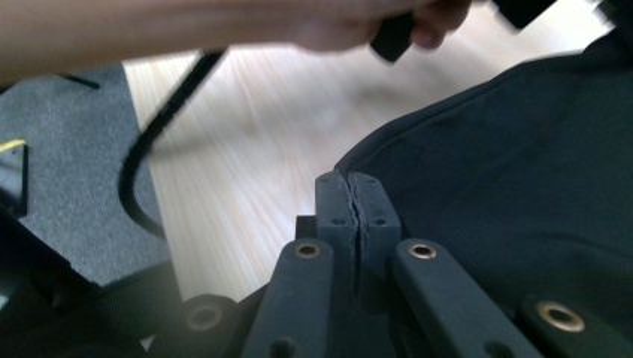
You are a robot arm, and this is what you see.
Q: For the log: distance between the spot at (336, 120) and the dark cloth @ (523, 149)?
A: ~11.7 cm.
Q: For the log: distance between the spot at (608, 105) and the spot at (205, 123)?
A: ~26.7 cm.
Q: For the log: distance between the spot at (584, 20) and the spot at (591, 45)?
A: ~4.6 cm.
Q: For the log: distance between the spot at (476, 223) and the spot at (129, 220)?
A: ~107.5 cm.
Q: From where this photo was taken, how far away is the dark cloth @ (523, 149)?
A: ~19.6 cm.
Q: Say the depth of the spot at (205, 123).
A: ~22.9 cm.
